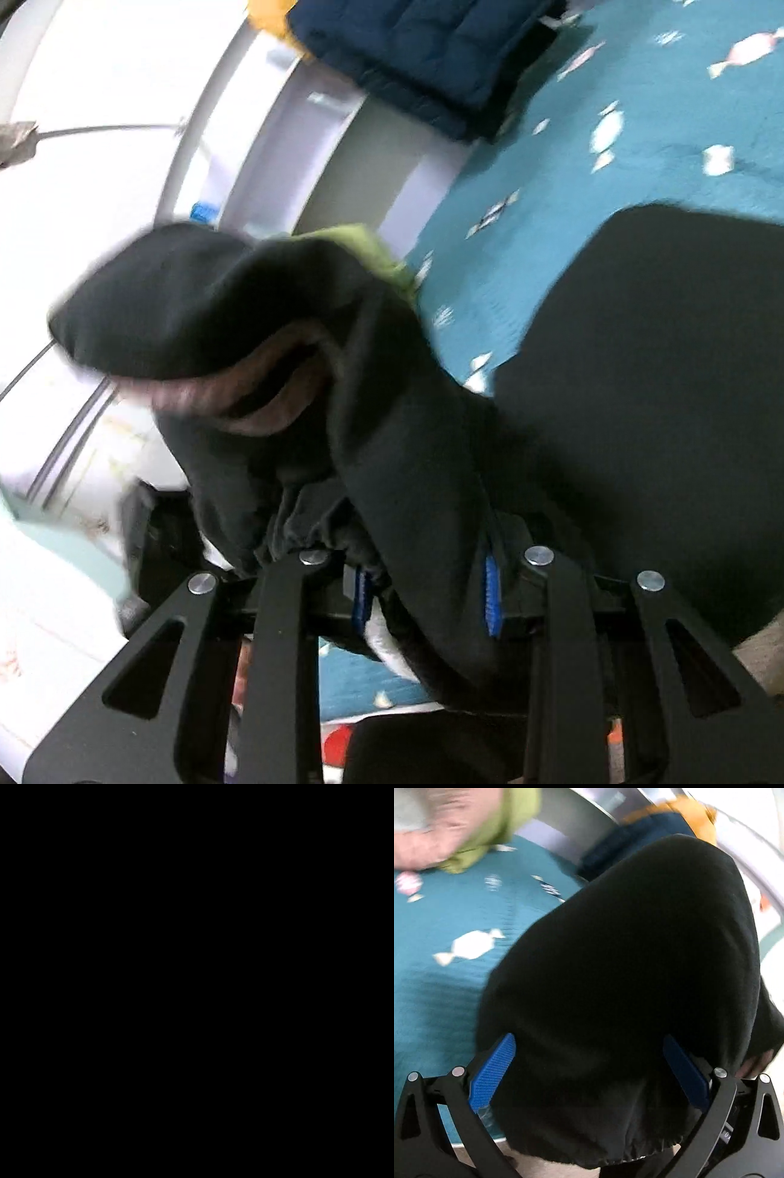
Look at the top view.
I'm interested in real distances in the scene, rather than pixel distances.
direct distance the spot at pixel 509,79–the spot at pixel 647,661 = 43.0 inches.
direct distance the spot at pixel 279,229–the spot at pixel 400,105 = 24.5 inches.
direct distance the spot at pixel 263,161–the spot at pixel 283,592 = 51.3 inches.
the spot at pixel 509,79 distance from lens = 26.5 inches.
the spot at pixel 151,180 z-depth = 39.0 inches.
the spot at pixel 279,229 depth from viewpoint = 46.0 inches.
depth at the spot at pixel 647,661 = 1.6 inches.
